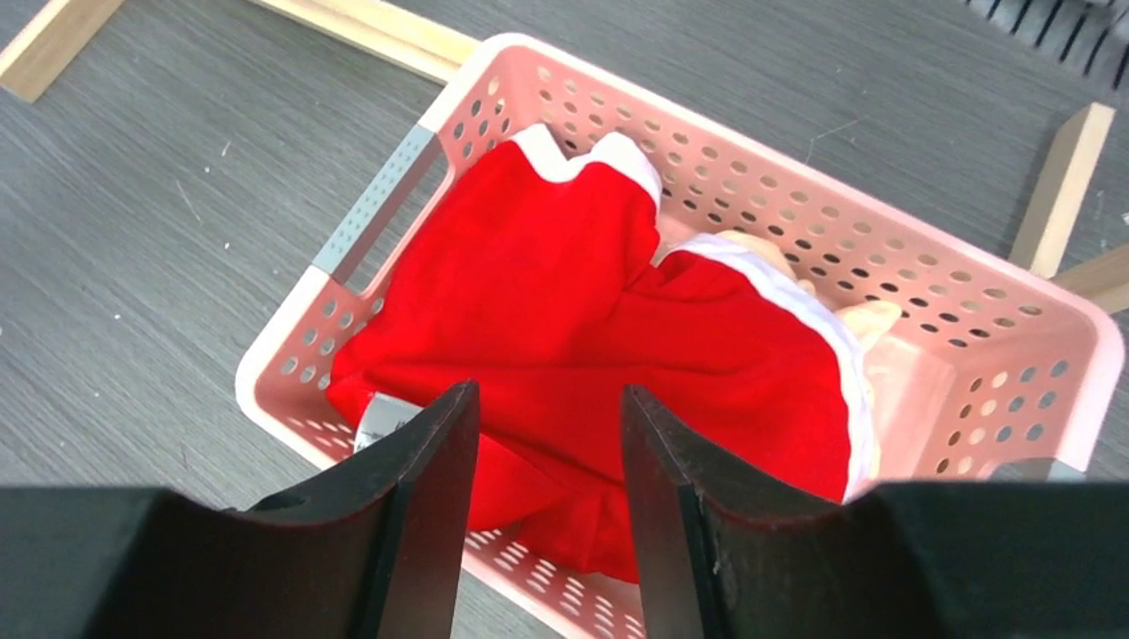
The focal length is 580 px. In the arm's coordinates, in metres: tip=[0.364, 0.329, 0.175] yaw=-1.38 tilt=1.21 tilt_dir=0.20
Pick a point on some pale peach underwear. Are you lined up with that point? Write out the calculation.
Pale peach underwear: pixel (866, 320)
Going straight down, the gripper lands at: (558, 438)
Error right in the image ≈ 0.145 m
Error up in the image ≈ 0.060 m
Image right, in the arm's axes = (cos(yaw), sin(yaw)) = (cos(-1.38), sin(-1.38)) = (0.190, -0.982)
Image up, in the arm's axes = (-sin(yaw), cos(yaw)) = (0.982, 0.190)
Move = error right · image right + error up · image up = 0.145 · (0.190, -0.982) + 0.060 · (0.982, 0.190) = (0.086, -0.131) m
Goal = tip + move = (0.364, 0.329) + (0.086, -0.131) = (0.450, 0.198) m
Length of the move = √(0.086² + (-0.131)²) = 0.157 m
Lined up (within 0.02 m)? 0.157 ≥ 0.02, so no
